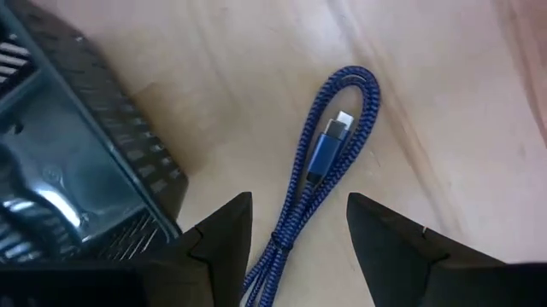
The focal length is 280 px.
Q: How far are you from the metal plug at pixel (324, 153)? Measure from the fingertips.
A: 28 millimeters.
